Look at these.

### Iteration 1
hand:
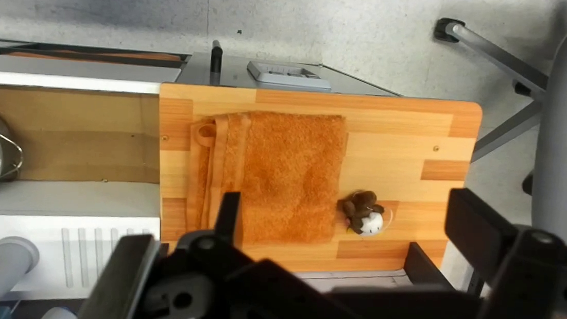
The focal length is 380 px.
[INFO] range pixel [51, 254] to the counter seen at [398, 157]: 43.9 cm.
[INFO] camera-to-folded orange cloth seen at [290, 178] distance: 46.1 cm.

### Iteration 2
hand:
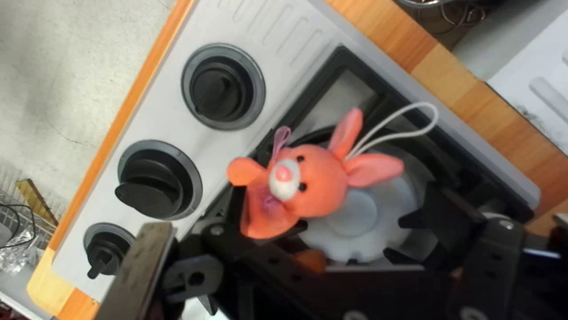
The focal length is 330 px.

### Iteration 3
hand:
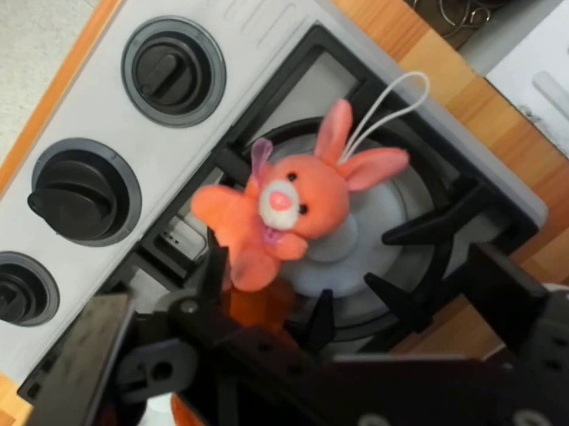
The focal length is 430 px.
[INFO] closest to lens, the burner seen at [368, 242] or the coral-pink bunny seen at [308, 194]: The coral-pink bunny.
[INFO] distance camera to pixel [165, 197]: 21.8 cm.
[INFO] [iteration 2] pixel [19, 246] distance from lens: 91.5 cm.
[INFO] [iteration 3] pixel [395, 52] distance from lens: 19.7 cm.
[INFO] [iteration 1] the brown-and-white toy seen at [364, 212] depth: 47.5 cm.
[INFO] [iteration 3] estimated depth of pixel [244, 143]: 19.5 cm.
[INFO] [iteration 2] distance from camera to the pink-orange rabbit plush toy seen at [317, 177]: 13.7 cm.
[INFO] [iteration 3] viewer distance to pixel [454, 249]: 20.5 cm.
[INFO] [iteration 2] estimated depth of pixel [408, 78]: 17.0 cm.
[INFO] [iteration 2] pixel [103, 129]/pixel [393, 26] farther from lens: Pixel [103, 129].
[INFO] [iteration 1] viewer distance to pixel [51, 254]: 45.0 cm.
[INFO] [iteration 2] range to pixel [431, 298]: 8.4 cm.
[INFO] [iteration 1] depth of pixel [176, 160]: 44.2 cm.
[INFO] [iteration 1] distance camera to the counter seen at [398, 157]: 48.2 cm.
